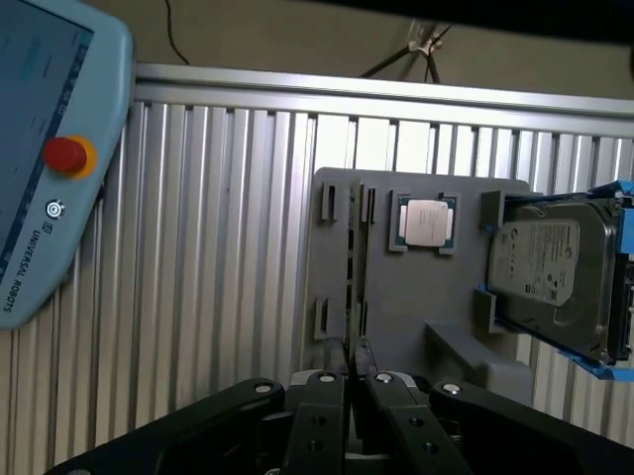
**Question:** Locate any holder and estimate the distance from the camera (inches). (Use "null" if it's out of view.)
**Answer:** (395,298), 14.8 inches

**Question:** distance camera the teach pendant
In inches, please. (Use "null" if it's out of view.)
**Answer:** Approx. 12.2 inches.

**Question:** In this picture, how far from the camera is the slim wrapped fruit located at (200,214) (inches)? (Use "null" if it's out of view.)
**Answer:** null

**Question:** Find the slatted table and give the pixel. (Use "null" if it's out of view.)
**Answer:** (217,247)

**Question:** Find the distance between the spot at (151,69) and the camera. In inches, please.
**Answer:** Approx. 14.5 inches.

